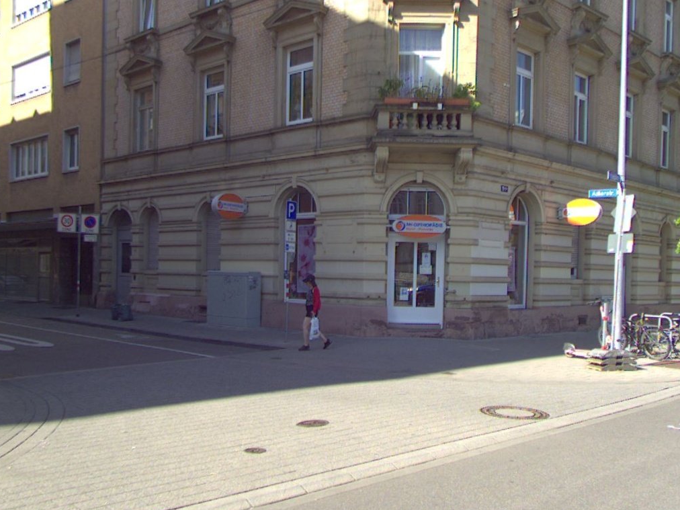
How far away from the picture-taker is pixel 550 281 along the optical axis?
1864 cm

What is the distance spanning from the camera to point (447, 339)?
15.5 m

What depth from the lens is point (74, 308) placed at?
2356 cm

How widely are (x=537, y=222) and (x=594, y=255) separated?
9.66 feet

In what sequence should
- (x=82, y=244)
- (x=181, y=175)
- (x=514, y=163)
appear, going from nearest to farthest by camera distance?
(x=514, y=163) < (x=181, y=175) < (x=82, y=244)

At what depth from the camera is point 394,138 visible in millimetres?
15375

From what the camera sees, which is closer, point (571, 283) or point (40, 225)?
point (571, 283)

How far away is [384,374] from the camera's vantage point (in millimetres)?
10731

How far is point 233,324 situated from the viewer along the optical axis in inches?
716

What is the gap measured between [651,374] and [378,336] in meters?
6.24

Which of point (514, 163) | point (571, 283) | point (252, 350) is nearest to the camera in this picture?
point (252, 350)

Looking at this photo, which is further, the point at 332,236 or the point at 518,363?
the point at 332,236

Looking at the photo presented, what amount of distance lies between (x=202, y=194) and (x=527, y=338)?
33.5 feet

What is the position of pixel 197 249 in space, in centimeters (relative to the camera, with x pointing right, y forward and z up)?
(-438, 2031, 17)

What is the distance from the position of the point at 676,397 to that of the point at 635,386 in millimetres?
677

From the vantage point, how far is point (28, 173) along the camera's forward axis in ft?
94.9

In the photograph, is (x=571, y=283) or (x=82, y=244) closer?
(x=571, y=283)

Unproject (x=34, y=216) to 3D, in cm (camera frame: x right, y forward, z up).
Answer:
(-1260, 2695, 153)

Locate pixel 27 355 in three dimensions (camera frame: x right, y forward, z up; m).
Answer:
(-5.80, 12.03, -1.80)

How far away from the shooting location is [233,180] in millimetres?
19259

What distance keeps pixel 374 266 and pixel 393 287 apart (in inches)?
129

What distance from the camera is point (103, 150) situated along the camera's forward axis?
77.4 feet

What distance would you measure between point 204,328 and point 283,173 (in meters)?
4.58
